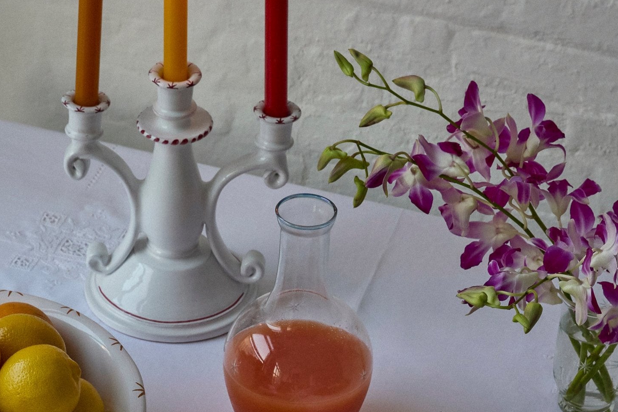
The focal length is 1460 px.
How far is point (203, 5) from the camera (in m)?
1.96
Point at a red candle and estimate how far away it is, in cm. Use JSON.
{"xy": [276, 31], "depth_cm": 134.2}
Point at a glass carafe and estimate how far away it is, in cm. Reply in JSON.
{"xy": [298, 345], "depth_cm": 130.5}
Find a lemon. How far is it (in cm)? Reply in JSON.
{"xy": [37, 386], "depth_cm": 118.3}
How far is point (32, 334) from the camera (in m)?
1.25
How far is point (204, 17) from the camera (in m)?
1.96
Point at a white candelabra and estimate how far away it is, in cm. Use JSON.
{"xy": [173, 219], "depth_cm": 146.3}
